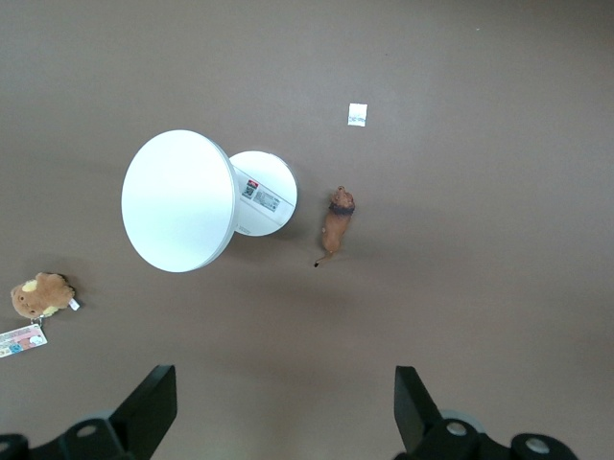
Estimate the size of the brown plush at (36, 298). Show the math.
Actual size ≈ 8.1 cm
Edges: (15, 309), (66, 283)
Size in pixels = √((66 − 15)² + (309 − 283)²) = 57 px
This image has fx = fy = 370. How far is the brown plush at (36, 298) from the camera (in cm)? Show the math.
Depth = focal length × actual size / size in pixels = 370 × 8.1 / 57 = 52.6 cm
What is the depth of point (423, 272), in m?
0.57
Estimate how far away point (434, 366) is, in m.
0.60
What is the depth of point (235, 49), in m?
0.51
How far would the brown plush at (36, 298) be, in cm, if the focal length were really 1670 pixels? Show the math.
Depth = focal length × actual size / size in pixels = 1670 × 8.1 / 57 = 237.3 cm
